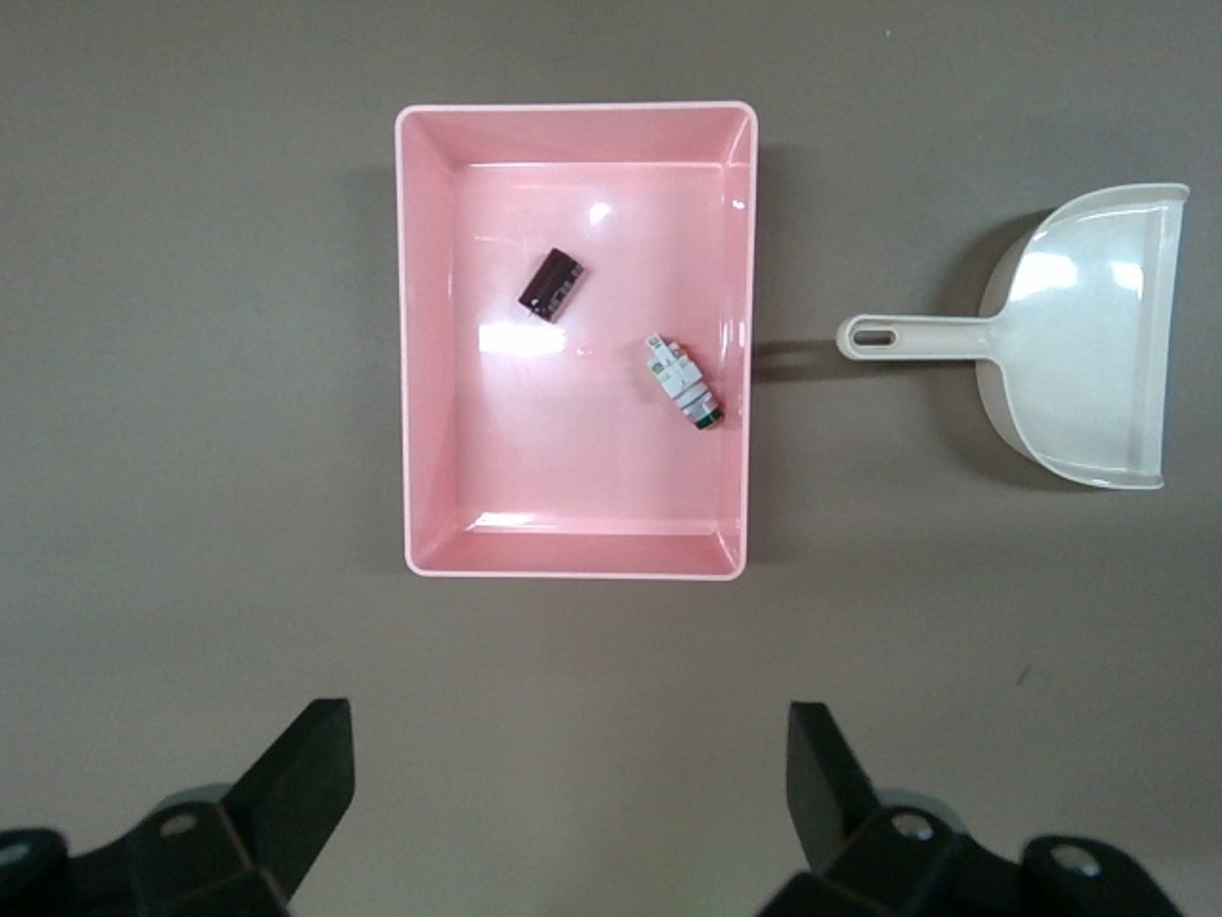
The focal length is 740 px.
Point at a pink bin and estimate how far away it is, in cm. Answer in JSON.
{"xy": [554, 463], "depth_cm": 61.6}
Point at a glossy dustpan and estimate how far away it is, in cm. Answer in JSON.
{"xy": [1066, 339], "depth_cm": 58.7}
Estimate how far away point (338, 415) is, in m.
0.619
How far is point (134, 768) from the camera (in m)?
0.658
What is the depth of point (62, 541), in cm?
63.9
